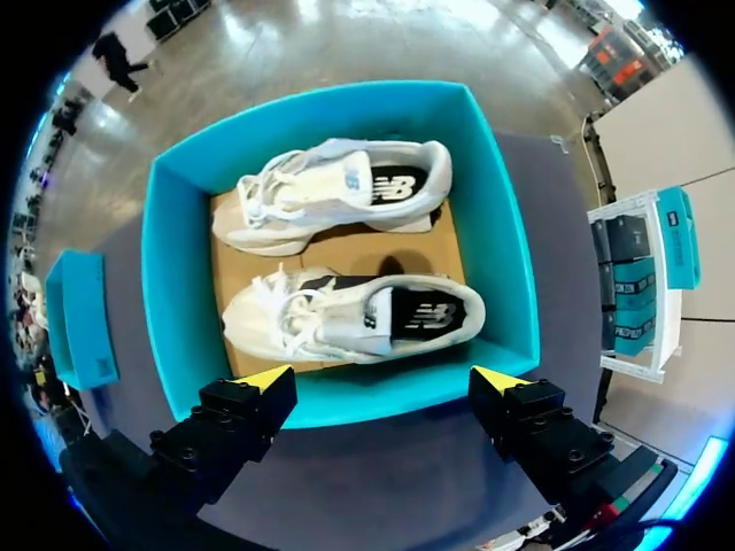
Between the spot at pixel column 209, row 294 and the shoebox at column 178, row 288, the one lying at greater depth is the spot at pixel column 209, row 294.
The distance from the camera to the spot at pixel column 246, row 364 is twenty-nine centimetres.
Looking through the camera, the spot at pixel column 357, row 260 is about thirty-one centimetres away.
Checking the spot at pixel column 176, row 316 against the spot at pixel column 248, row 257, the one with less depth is the spot at pixel column 176, row 316.
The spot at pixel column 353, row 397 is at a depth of twenty centimetres.
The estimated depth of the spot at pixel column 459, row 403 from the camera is thirty-one centimetres.
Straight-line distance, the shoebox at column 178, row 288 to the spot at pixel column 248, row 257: eleven centimetres.
